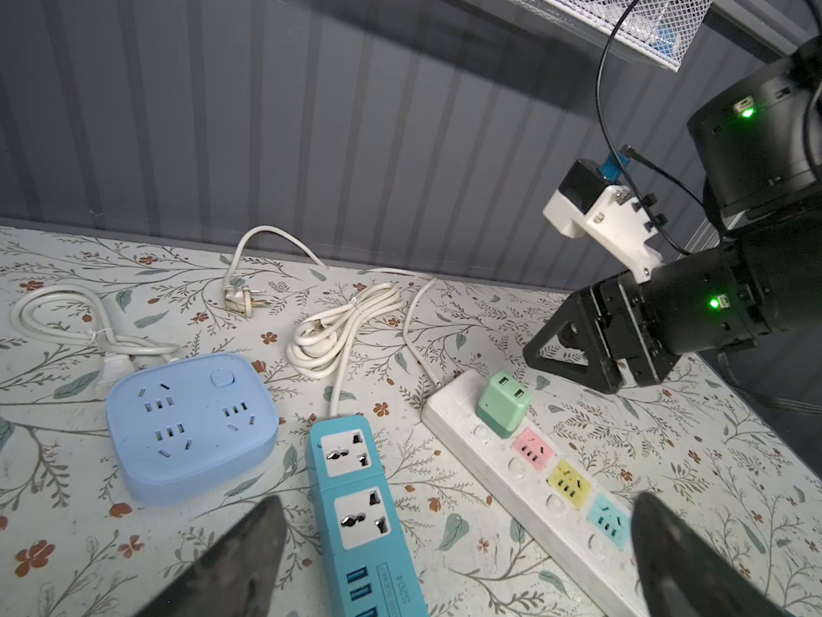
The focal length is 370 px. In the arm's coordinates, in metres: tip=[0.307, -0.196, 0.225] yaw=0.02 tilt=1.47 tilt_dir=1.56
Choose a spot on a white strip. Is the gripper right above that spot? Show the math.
White strip: at (459, 425)
Where the gripper would land: below the image
Offset right in the image ≈ 0.064 m
Offset up in the image ≈ 0.189 m
Image right, in the arm's axes = (cos(yaw), sin(yaw)) = (cos(0.02), sin(0.02)) = (1.000, 0.020)
Image up, in the arm's axes = (-sin(yaw), cos(yaw)) = (-0.020, 1.000)
Move = offset right * image right + offset up * image up = 0.064 * (1.000, 0.020) + 0.189 * (-0.020, 1.000) = (0.060, 0.190) m
Goal = tip + move = (0.307, -0.196) + (0.060, 0.190) = (0.367, -0.006) m
Distance to move = sqrt(0.060^2 + 0.190^2) = 0.199 m
Lined up (within 0.02 m)? 0.199 >= 0.02, so no
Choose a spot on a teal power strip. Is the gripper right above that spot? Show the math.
Teal power strip: at (354, 487)
Where the gripper would land: below the image
Offset right in the image ≈ -0.021 m
Offset up in the image ≈ 0.112 m
Image right, in the arm's axes = (cos(yaw), sin(yaw)) = (cos(0.02), sin(0.02)) = (1.000, 0.020)
Image up, in the arm's axes = (-sin(yaw), cos(yaw)) = (-0.020, 1.000)
Move = offset right * image right + offset up * image up = -0.021 * (1.000, 0.020) + 0.112 * (-0.020, 1.000) = (-0.023, 0.112) m
Goal = tip + move = (0.307, -0.196) + (-0.023, 0.112) = (0.284, -0.084) m
Distance to move = sqrt((-0.023)^2 + 0.112^2) = 0.114 m
Lined up (within 0.02 m)? 0.114 >= 0.02, so no
